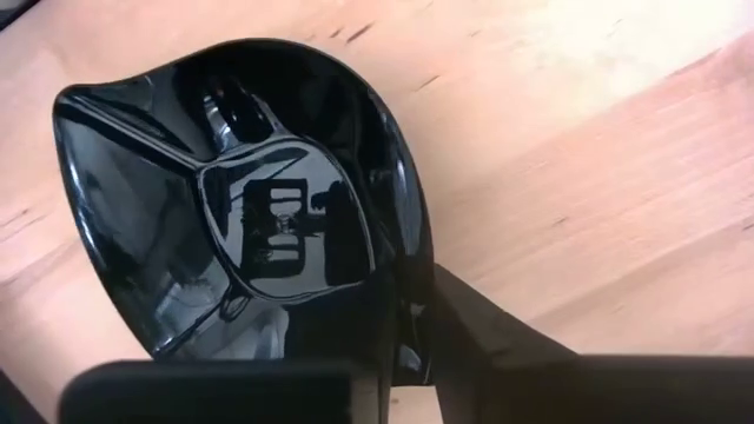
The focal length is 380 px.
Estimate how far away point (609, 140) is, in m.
0.104
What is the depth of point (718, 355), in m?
0.115
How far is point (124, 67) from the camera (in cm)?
10.6
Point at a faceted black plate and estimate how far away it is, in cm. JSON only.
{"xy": [242, 178], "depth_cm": 9.8}
